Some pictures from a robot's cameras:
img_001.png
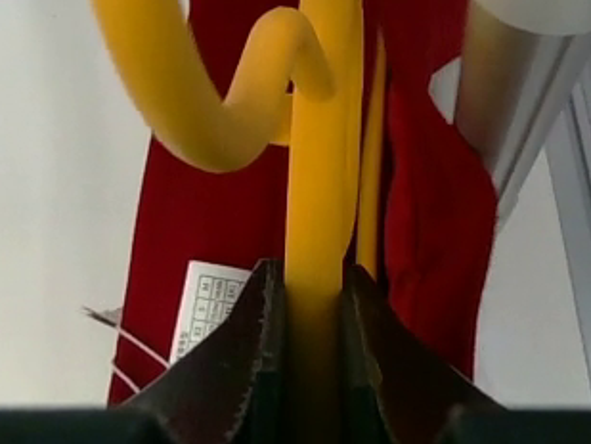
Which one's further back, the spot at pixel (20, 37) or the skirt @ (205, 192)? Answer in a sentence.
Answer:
The spot at pixel (20, 37) is deeper.
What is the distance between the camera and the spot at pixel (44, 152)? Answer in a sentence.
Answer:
It's about 59.2 centimetres away.
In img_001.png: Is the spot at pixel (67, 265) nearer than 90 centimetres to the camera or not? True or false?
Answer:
True
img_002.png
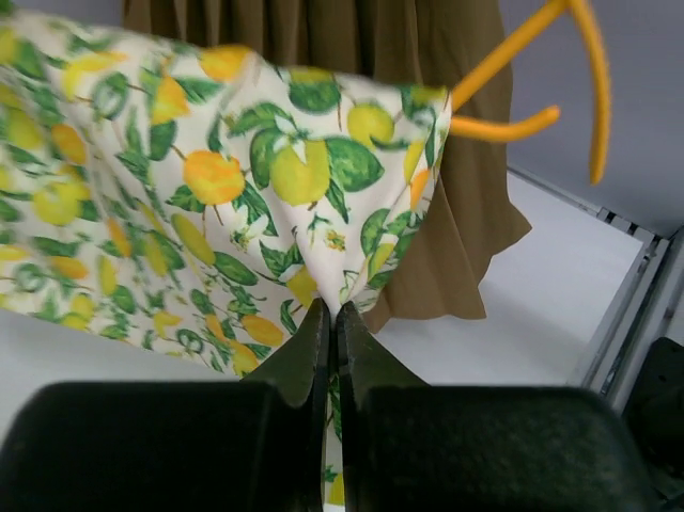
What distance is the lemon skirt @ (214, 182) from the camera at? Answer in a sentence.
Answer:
The camera is 15.7 centimetres from the lemon skirt @ (214, 182).
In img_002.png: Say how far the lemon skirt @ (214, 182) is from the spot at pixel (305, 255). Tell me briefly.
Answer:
roughly 4.8 centimetres
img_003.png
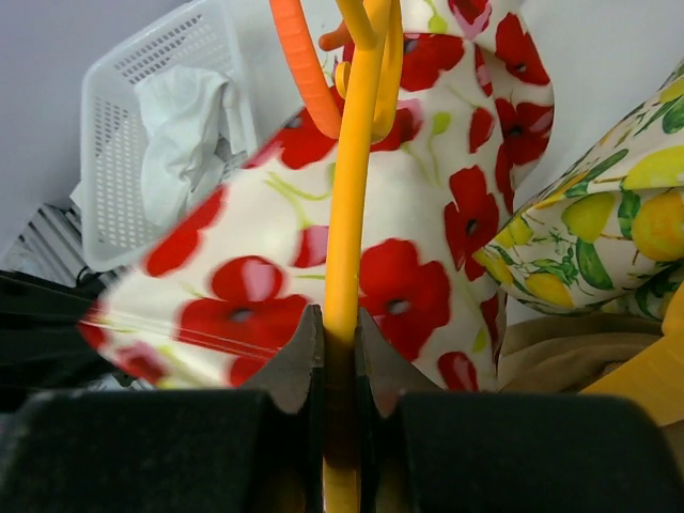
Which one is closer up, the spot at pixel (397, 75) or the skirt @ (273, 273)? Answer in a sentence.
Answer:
I'd say the spot at pixel (397, 75).
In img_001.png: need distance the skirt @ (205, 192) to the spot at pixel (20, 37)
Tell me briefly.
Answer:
48.0 centimetres or so.
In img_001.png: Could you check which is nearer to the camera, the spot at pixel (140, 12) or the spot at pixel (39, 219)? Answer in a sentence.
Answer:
Pretty sure it's the spot at pixel (140, 12).
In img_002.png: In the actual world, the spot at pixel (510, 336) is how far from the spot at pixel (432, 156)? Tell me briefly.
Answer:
31.9 centimetres
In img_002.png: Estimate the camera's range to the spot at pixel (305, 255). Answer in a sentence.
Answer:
It's roughly 14.1 centimetres from the lens.
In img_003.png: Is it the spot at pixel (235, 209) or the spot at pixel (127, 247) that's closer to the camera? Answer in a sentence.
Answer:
The spot at pixel (235, 209) is closer.
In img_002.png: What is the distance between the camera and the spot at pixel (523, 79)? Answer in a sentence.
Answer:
That's 54.7 centimetres.
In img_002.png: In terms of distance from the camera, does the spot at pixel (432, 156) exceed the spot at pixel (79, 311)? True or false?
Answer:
False
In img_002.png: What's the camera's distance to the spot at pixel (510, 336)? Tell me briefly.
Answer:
41.8 centimetres from the camera.
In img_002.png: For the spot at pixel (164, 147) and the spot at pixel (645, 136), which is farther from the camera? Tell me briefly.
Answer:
the spot at pixel (645, 136)
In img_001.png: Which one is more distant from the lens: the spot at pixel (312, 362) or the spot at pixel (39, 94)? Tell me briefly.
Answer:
Looks like the spot at pixel (39, 94).
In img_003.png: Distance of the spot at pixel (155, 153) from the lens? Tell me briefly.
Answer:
56.4 centimetres.
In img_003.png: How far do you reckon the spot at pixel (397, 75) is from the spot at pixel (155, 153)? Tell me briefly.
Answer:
Roughly 50.7 centimetres.
